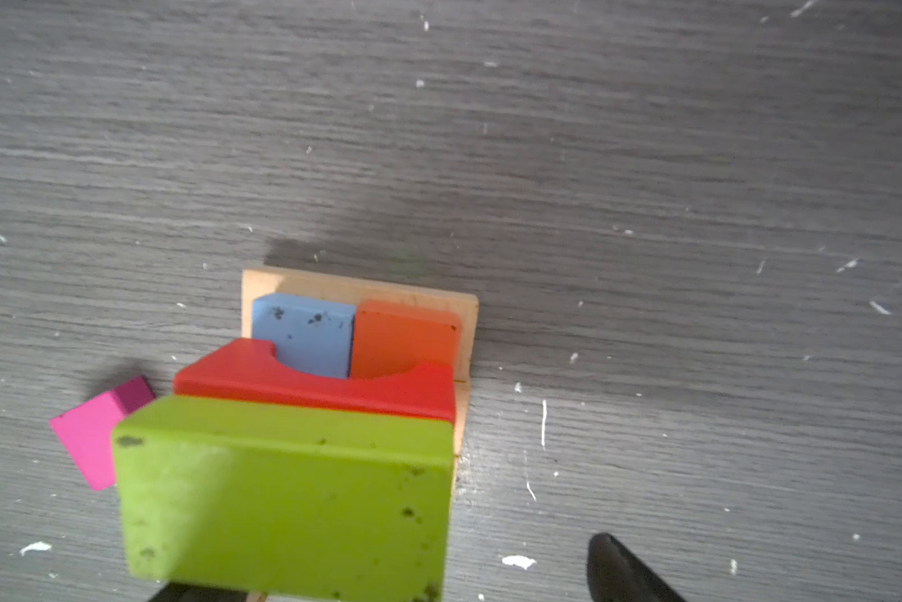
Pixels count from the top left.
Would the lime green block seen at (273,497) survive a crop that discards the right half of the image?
yes
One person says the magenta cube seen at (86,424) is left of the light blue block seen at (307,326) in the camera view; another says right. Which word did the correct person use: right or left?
left
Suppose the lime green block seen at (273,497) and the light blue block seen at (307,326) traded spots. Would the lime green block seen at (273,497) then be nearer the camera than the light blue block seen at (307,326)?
no
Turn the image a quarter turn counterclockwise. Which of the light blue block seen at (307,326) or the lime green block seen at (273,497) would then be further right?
the lime green block
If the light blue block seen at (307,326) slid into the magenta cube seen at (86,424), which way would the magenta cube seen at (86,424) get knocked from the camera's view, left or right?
left
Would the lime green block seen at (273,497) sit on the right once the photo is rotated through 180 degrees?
yes
